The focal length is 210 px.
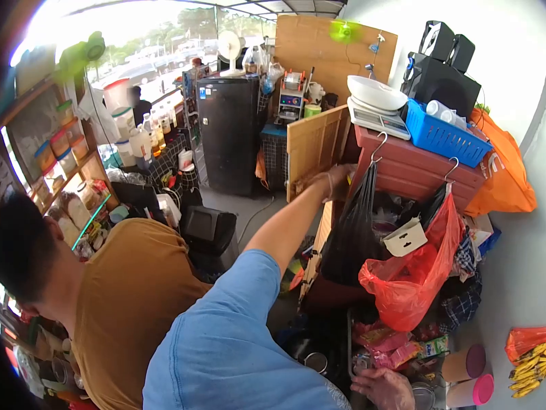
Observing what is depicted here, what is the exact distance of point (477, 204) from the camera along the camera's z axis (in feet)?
1.449

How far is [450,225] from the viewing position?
0.365 metres

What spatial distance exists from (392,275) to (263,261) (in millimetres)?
330

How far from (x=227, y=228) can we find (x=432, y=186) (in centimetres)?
121.7

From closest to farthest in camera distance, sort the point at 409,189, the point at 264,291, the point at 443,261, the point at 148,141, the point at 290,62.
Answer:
the point at 264,291
the point at 443,261
the point at 409,189
the point at 148,141
the point at 290,62

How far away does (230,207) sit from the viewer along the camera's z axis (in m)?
2.430

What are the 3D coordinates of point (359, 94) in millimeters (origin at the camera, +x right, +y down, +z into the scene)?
(217, -292, 461)

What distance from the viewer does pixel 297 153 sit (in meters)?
0.550

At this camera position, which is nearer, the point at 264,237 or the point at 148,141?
the point at 264,237

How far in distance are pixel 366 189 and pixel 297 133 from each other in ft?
0.721

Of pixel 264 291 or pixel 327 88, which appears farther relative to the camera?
pixel 327 88

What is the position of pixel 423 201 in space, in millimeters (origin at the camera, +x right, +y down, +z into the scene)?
(378, -11, 432)

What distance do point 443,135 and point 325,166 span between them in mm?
437

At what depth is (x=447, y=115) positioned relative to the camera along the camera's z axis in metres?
0.349

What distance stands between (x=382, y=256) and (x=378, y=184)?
0.170 m

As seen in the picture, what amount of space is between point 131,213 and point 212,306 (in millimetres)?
908

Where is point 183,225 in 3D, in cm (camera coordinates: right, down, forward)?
(-60.3, 13.4, 131.8)

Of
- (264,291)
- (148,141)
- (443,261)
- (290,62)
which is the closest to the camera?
(264,291)

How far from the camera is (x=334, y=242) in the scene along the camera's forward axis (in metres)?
0.504

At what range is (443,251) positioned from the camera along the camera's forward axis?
343 mm

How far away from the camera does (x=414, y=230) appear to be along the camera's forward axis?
1.331 ft

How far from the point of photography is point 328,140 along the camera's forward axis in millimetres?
660

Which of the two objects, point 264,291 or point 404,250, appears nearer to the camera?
point 264,291
